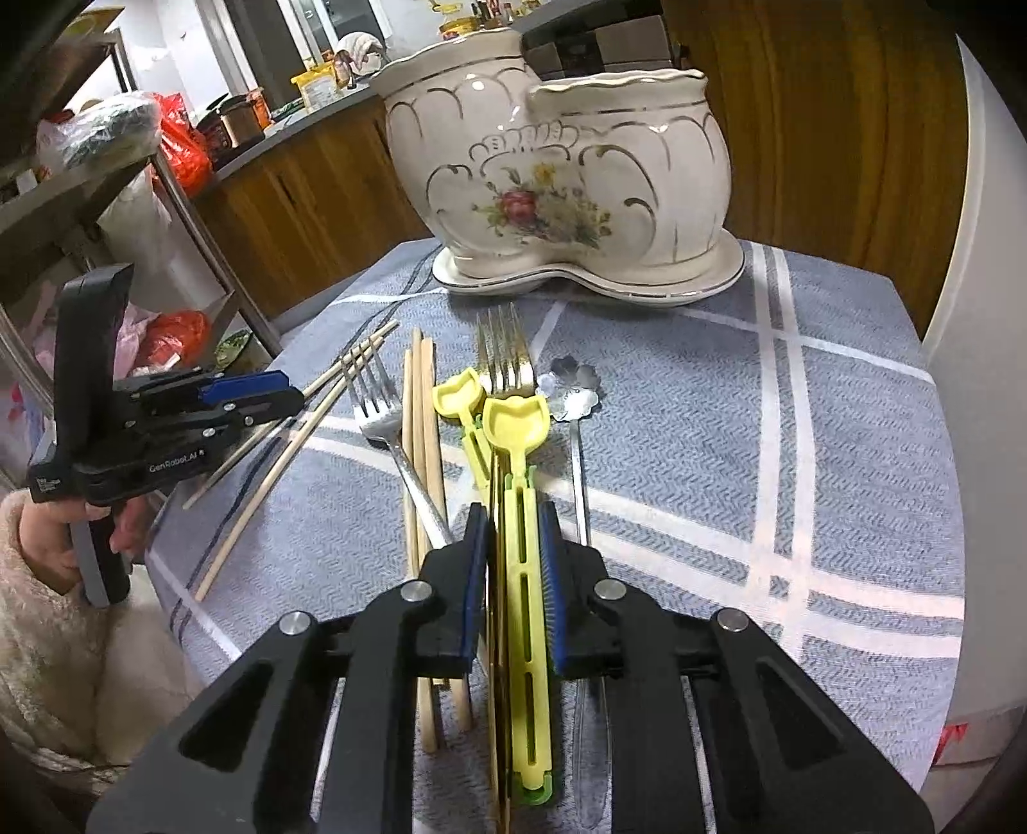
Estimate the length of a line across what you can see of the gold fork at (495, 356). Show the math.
Real size ≈ 2.4 cm
Edge pixels: (476, 362), (528, 347)
Size in pixels = √((528 − 476)² + (362 − 347)²) = 54 px
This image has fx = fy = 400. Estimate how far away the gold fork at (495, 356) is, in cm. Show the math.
Depth = focal length × real size / size in pixels = 400 × 2.4 / 54 = 17.8 cm
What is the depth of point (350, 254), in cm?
139.0
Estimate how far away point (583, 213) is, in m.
0.15
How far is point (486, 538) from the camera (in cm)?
10.4
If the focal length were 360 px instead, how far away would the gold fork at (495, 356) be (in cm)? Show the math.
Depth = focal length × real size / size in pixels = 360 × 2.4 / 54 = 16.0 cm
